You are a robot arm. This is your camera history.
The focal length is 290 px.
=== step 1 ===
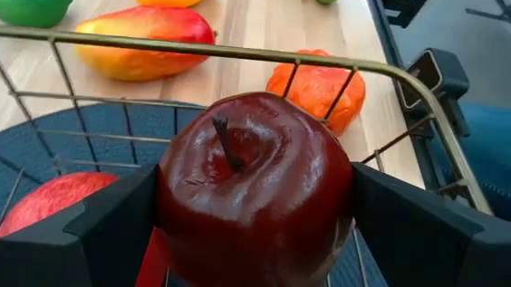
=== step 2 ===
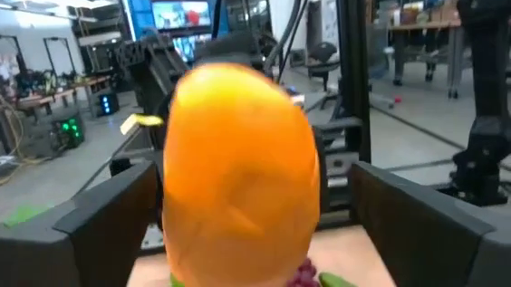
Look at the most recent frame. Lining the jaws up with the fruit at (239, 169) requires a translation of 0.5 cm to the left and 1.2 cm up.
